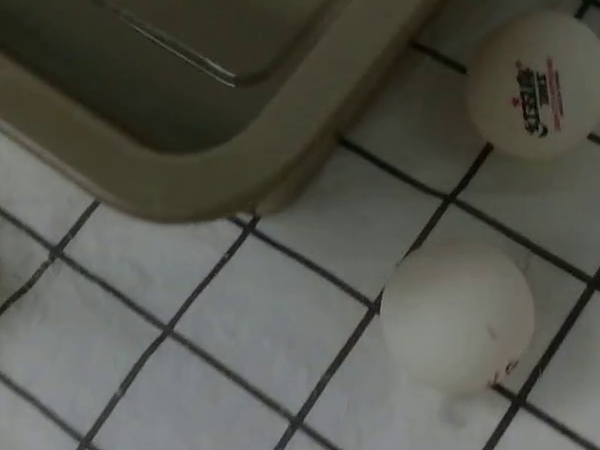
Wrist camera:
From where the camera stands, is the red-printed ball near column 540, row 84 or the point at column 74, row 169 closer?
The point at column 74, row 169 is closer.

Is it the case that the plain ball near column 459, row 315 lies farther from the camera than the point at column 202, row 210? Yes or no?
Yes.

If you measured straight from the red-printed ball near column 540, row 84 to the plain ball near column 459, row 315 with a ruler, what would you get?
Just about 69 millimetres.

